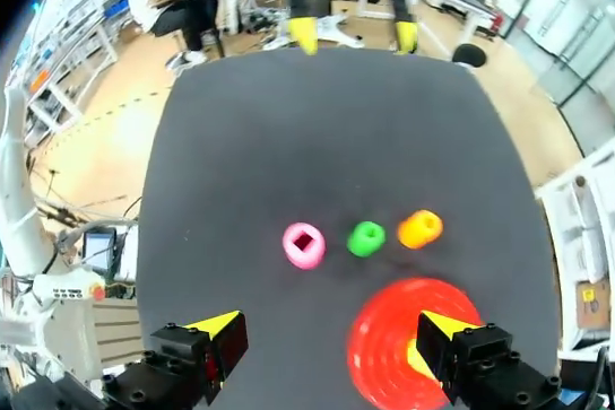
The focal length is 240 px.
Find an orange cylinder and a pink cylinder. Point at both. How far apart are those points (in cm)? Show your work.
Orange cylinder: pixel (419, 228), depth ≈ 24.2 cm
Pink cylinder: pixel (304, 245), depth ≈ 23.1 cm
Gap in the image plane ≈ 11.9 cm
Depth gap = 24.2 - 23.1 = 1.1 cm
Distance = √(gap in the image plane² + depth gap²) = √(11.9² + 1.1²) = 12.0 cm
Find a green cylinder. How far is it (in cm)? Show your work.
Position in the image: (367, 238)
Edges: (354, 228), (377, 250)
Apparent span = √((377 - 354)² + (250 - 228)²) = 32 px
Actual span ≈ 3.1 cm
Distance = focal length × actual span / apparent span = 240 × 3.1 / 32 = 23.2 cm
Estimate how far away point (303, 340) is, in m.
0.24
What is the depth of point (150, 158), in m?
0.28
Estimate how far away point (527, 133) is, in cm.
134.1
